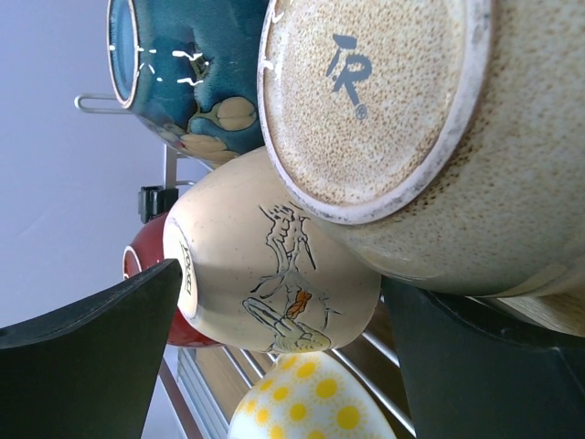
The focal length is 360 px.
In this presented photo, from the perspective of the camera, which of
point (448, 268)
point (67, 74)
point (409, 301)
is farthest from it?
point (67, 74)

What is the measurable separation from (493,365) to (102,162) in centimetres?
39.2

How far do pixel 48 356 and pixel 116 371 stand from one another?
30 millimetres

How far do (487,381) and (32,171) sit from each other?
0.398 metres

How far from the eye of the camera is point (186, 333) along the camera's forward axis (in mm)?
236

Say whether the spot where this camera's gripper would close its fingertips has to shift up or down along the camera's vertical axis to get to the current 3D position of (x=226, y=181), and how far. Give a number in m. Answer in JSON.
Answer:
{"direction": "up", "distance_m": 0.035}

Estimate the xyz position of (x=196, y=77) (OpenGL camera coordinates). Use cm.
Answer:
(-4.5, 6.7, -16.3)

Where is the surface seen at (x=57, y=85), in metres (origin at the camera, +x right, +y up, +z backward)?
(-0.212, 0.124, -0.316)

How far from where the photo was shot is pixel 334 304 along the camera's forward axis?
13.5 centimetres

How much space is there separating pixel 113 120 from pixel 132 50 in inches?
8.30

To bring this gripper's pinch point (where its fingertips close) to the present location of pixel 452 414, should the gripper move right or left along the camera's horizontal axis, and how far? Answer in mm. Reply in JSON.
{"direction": "right", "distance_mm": 44}

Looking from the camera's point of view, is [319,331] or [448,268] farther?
[319,331]

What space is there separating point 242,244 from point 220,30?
98mm

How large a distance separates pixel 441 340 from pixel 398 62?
0.067m

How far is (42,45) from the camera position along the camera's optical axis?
0.299 metres

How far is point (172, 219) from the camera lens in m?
0.144

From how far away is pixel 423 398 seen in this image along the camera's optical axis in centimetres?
10.3

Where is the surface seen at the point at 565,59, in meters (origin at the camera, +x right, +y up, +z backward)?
(0.035, 0.021, -0.046)

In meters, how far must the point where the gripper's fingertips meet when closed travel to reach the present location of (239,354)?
0.271

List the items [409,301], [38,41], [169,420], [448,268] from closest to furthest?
[448,268] < [409,301] < [38,41] < [169,420]

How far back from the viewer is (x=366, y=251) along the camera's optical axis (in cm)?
8.1

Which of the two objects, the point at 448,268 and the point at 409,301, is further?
the point at 409,301

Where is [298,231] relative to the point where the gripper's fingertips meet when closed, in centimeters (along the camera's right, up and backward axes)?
(0.8, 1.6, 2.3)

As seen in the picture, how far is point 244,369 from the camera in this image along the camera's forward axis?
38.0cm

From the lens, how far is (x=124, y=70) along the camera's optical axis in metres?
0.191

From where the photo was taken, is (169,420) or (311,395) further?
(169,420)

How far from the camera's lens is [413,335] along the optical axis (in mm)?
111
